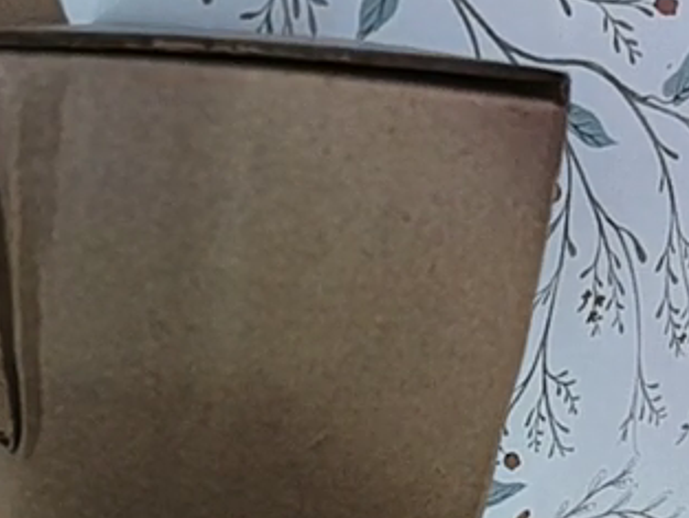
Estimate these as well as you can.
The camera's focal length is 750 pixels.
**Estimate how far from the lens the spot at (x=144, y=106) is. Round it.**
It's 6 cm away.

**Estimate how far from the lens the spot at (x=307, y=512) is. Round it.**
It's 8 cm away.

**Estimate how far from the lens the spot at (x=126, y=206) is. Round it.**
It's 6 cm away.

